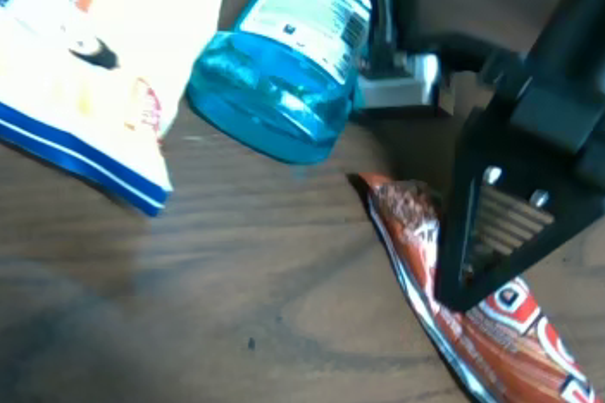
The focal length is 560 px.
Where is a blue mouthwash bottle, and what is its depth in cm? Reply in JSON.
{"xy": [274, 71], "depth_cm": 25.9}
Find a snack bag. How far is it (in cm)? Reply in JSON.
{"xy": [512, 362], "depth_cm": 24.7}
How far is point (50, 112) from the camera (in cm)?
20.6
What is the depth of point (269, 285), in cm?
25.2
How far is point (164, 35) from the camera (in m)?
0.24
